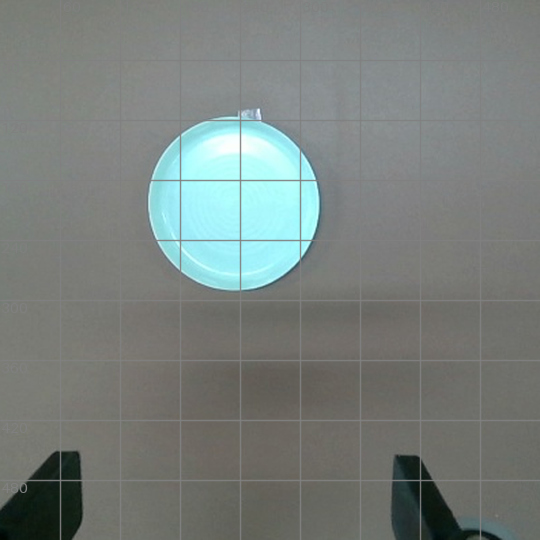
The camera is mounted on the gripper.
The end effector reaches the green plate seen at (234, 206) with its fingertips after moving 3.2 centimeters to the left, 9.2 centimeters up and 42.8 centimeters forward.
